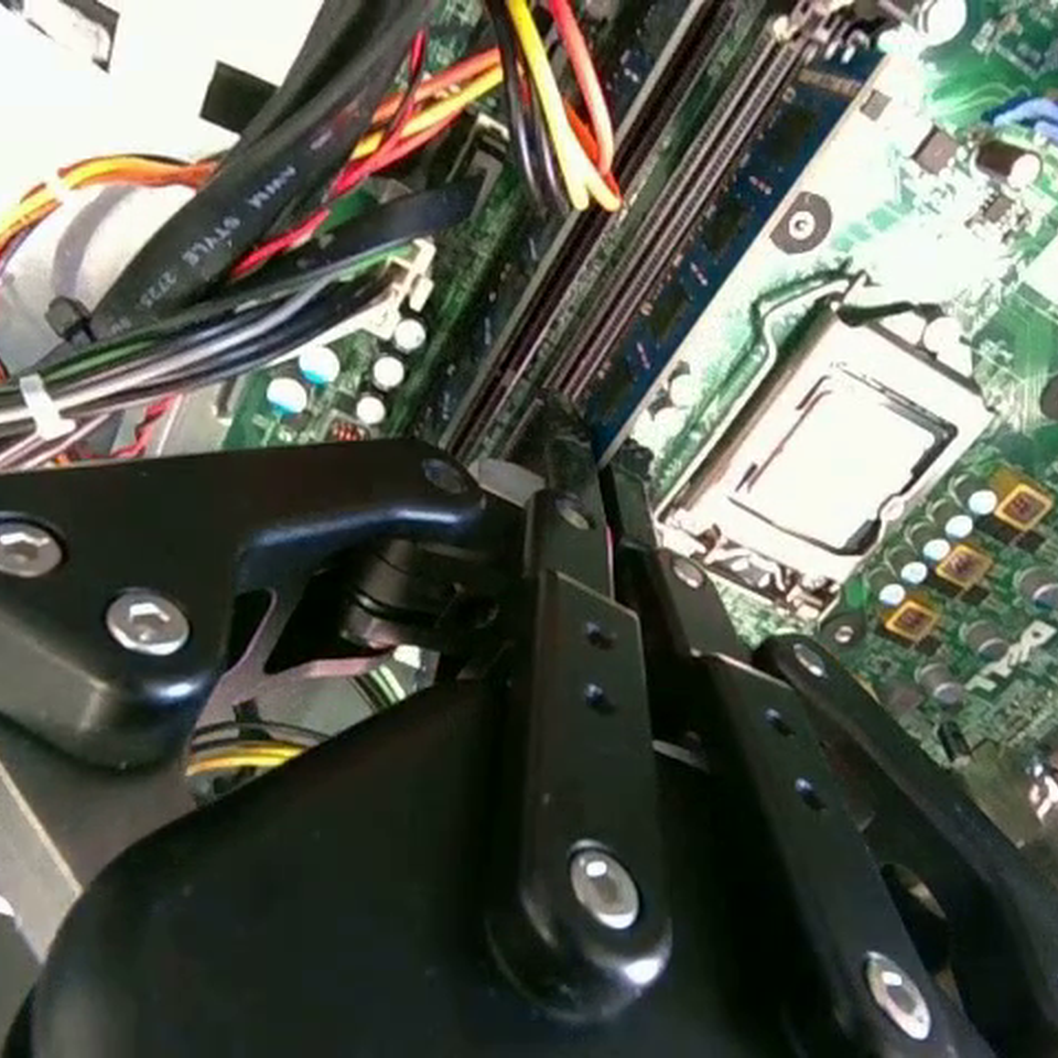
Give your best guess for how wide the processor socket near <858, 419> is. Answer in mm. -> Roughly 56 millimetres.
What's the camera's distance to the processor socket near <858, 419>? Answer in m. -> It's 0.182 metres away.
